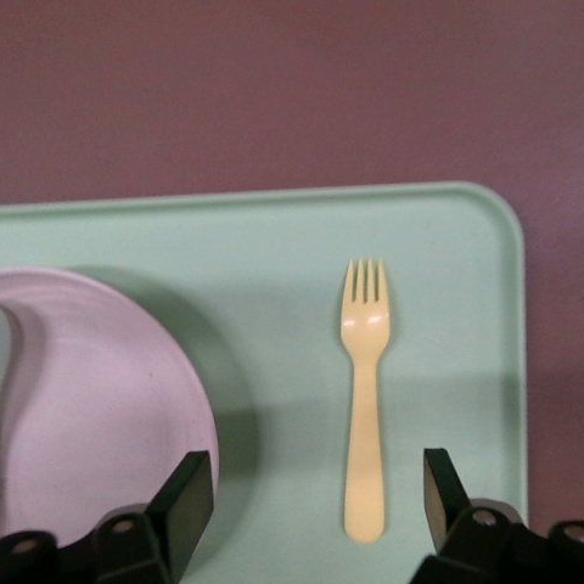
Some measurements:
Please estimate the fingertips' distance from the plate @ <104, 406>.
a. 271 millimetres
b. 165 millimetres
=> b
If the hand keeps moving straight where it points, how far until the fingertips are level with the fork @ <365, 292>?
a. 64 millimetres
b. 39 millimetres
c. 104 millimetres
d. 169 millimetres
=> c
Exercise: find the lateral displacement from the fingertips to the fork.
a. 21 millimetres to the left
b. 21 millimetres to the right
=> b
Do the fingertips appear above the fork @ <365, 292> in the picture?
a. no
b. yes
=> a
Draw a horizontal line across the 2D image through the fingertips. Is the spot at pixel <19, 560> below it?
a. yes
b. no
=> a
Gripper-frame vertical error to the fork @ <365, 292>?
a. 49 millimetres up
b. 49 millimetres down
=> a
